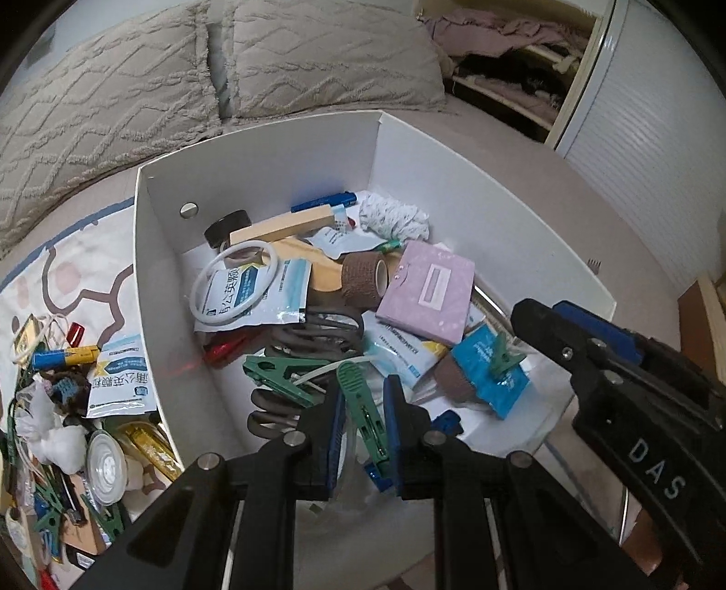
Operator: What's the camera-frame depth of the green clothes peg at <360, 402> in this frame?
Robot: In camera coordinates, the green clothes peg at <360, 402> has a depth of 10.9 cm.
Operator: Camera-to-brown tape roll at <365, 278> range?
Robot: Judging by eye, the brown tape roll at <365, 278> is 20.1 cm from the camera.
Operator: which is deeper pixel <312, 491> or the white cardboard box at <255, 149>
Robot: Seen from the camera, of pixel <312, 491> and the white cardboard box at <255, 149> the further one is the white cardboard box at <255, 149>.
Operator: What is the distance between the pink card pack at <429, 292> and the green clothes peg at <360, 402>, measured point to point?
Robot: From the pink card pack at <429, 292> to the green clothes peg at <360, 402> it is 13.2 cm.
